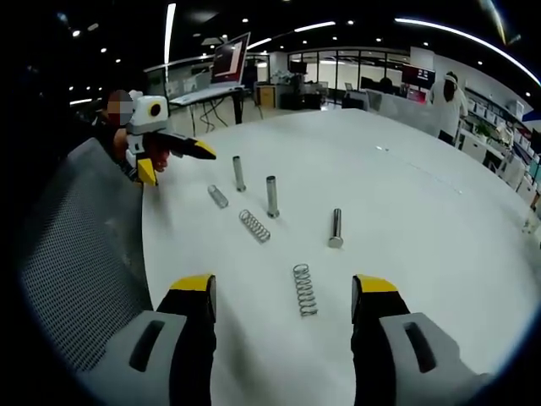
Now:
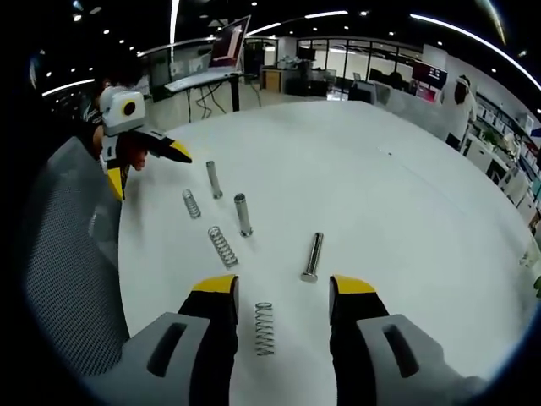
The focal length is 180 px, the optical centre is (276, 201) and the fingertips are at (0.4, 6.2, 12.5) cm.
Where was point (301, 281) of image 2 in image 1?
[328, 247]
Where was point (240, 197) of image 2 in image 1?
[271, 177]
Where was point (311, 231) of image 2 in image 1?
[330, 209]
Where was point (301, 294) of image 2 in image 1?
[329, 258]
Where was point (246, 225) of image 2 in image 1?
[274, 207]
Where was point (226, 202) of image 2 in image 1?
[250, 193]
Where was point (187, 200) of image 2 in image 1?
[213, 193]
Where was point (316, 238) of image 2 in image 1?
[336, 213]
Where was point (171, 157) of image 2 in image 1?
[195, 155]
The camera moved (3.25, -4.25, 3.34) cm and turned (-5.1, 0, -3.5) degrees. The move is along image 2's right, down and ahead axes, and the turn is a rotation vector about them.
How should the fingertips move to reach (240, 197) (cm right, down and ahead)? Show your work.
Same point in image 1: (271, 177)
Lens distortion: small
With the camera's turn undone = (271, 177) rotated by (5.1, 0, 3.5) degrees = (273, 160)
Disparity in y = 160 - 197 = -37 px
Pixels from centre = 160 - 201 = -41 px
Depth = (focal length · move down - pixels from centre · move ahead) / disparity = (180 · (-4.25) - (-41) · 3.34) / (-37) = (-765 - (-136.94)) / (-37) = -628.06 / (-37) = 17.0 cm
Right of the camera = (x - centre x) · depth / focal length = (240 - 276) · 17.0 / 180 = -3.4 cm
Down from the camera = (y - centre y) · depth / focal length = (197 - 201) · 17.0 / 180 = -0.4 cm
From the fingertips = (right, down, depth) - fingertips = (-3.4, -0.4, 17.0) - (0.4, 6.2, 12.5) = (-3.8, -6.6, 4.5) cm
Would the fingertips close on that exact spot? no
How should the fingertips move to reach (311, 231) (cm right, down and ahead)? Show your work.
Same point in image 1: (330, 209)
Lens distortion: small
With the camera's turn undone = (330, 209) rotated by (5.1, 0, 3.5) degrees = (330, 196)
Disparity in y = 196 - 231 = -35 px
Pixels from centre = 196 - 201 = -5 px
Depth = (focal length · move down - pixels from centre · move ahead) / disparity = (180 · (-4.25) - (-5) · 3.34) / (-35) = (-765 - (-16.7)) / (-35) = -748.3 / (-35) = 21.4 cm
Right of the camera = (x - centre x) · depth / focal length = (311 - 276) · 21.4 / 180 = 4.2 cm
Down from the camera = (y - centre y) · depth / focal length = (231 - 201) · 21.4 / 180 = 3.6 cm
From the fingertips = (right, down, depth) - fingertips = (4.2, 3.6, 21.4) - (0.4, 6.2, 12.5) = (3.8, -2.6, 8.9) cm
Would the fingertips close on that exact spot? no
